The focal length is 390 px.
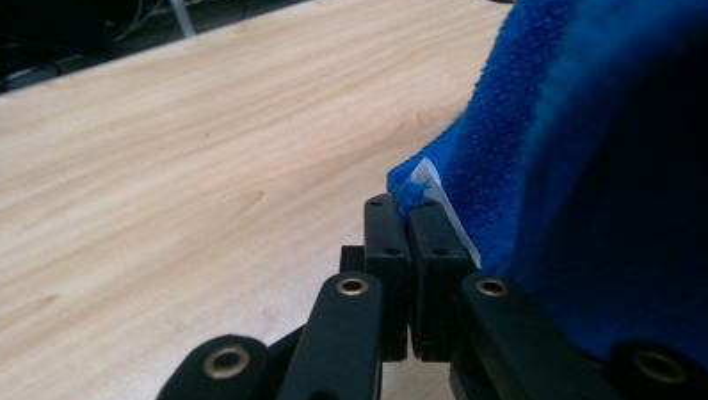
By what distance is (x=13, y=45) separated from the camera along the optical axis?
136.8 cm

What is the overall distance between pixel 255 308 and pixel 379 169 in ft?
0.31

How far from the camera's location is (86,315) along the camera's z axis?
0.16 meters

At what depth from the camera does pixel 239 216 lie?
193 millimetres

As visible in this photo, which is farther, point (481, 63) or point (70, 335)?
point (481, 63)

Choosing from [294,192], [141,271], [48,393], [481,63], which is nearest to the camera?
[48,393]

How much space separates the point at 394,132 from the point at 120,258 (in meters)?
0.16

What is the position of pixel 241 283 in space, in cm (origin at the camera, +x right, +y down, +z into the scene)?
(-5.0, 3.7, 17.0)

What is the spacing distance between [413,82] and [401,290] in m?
0.20

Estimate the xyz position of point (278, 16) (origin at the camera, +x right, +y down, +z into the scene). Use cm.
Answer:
(-6.2, -15.1, 31.9)

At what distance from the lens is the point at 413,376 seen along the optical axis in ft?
0.47

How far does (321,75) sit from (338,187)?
0.336ft

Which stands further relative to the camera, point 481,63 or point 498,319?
point 481,63

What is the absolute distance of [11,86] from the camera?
137.4 centimetres

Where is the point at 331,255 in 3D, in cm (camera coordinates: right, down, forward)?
(-1.0, 2.5, 17.7)

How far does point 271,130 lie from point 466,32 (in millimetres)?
173

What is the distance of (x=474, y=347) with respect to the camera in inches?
2.51

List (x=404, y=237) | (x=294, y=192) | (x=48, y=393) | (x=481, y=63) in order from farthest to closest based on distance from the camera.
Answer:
(x=481, y=63) → (x=294, y=192) → (x=48, y=393) → (x=404, y=237)

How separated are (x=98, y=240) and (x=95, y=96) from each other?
0.12 meters

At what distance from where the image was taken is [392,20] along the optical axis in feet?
1.02

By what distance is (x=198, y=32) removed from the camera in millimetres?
1584

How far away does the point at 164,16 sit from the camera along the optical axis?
164.2 cm
